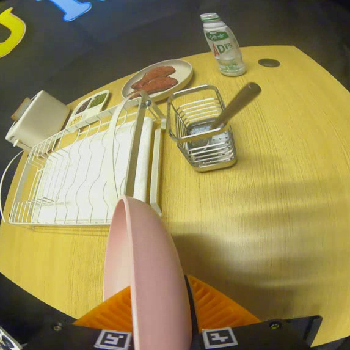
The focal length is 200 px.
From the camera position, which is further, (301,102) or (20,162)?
(20,162)

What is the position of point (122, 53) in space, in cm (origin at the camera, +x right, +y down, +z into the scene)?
(-16.8, -48.5, 54.5)

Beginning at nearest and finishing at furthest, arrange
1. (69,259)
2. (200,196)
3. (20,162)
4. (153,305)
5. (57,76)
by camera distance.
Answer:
(153,305) → (200,196) → (69,259) → (57,76) → (20,162)

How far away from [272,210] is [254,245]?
2.19 inches

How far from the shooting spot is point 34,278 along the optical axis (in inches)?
13.41

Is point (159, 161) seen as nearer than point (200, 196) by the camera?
No

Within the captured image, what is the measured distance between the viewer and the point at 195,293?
0.099 metres

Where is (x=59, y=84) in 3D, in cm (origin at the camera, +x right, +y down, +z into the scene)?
(-45.6, -44.8, 64.6)

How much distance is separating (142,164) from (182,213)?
4.71 inches

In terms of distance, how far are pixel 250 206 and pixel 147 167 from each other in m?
0.177

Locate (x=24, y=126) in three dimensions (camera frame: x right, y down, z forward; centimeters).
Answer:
(-45.3, -19.3, 46.9)

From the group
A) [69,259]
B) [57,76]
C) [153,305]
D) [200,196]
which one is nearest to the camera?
[153,305]

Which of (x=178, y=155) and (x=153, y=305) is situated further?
(x=178, y=155)

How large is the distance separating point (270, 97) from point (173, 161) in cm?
24.0

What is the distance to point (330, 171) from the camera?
8.61 inches

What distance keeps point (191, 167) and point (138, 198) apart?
100 millimetres

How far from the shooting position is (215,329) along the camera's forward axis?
0.188 feet

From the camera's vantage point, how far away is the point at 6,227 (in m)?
0.537

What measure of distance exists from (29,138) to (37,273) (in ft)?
1.486

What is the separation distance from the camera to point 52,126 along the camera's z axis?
1.889 ft

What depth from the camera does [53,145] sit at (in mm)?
539

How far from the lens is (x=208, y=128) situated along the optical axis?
1.017 feet

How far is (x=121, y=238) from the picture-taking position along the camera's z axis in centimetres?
20.4
